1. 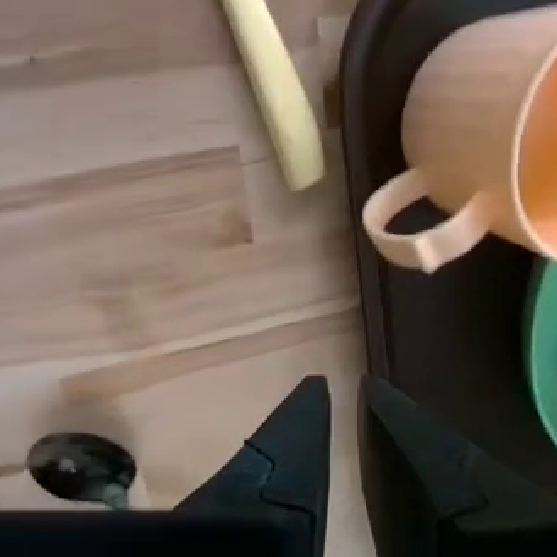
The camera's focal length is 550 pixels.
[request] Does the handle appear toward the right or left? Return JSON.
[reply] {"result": "right"}
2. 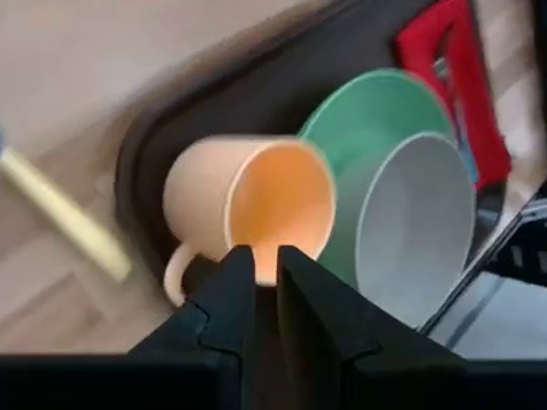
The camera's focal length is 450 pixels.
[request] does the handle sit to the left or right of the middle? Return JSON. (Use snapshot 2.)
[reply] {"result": "left"}
